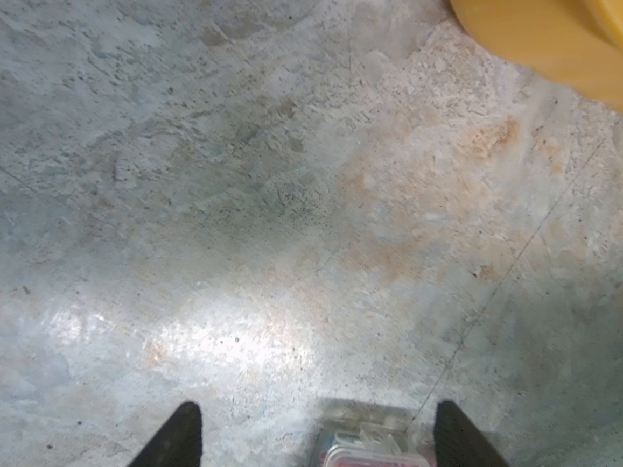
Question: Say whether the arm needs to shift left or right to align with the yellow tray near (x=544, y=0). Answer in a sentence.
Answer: In the photo, the yellow tray near (x=544, y=0) is found to the right of the gripper.

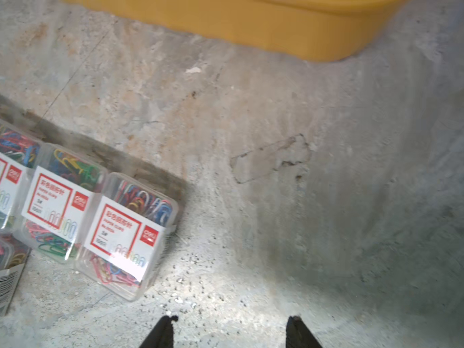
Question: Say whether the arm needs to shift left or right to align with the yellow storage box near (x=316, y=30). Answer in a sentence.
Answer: In the photo, the yellow storage box near (x=316, y=30) is found to the right of the gripper.

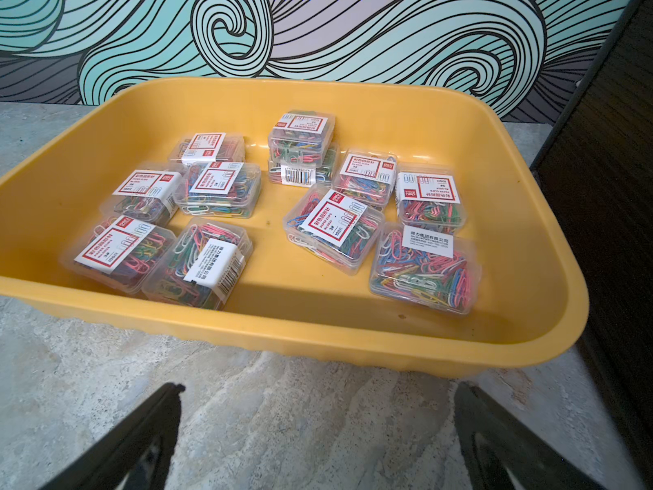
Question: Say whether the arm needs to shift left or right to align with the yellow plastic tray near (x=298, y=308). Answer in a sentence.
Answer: In the photo, the yellow plastic tray near (x=298, y=308) is found to the left of the gripper.

